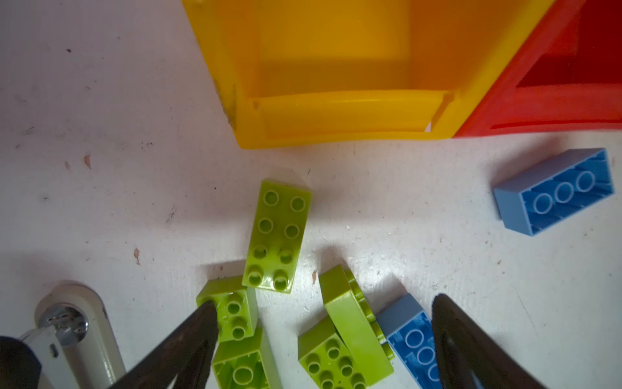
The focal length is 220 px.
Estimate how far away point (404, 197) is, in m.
0.16
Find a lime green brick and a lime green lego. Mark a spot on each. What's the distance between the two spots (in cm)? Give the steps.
Lime green brick: at (325, 358), depth ≈ 14.9 cm
Lime green lego: at (283, 201), depth ≈ 13.3 cm
Difference in the image plane ≈ 10.4 cm
Depth difference = 14.9 − 13.3 = 1.6 cm
Straight-line distance = √(difference in the image plane² + depth difference²) = √(10.4² + 1.6²) = 10.5 cm
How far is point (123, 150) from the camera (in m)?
0.14
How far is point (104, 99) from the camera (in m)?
0.13
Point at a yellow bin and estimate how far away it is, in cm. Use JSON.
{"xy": [325, 70], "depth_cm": 14.1}
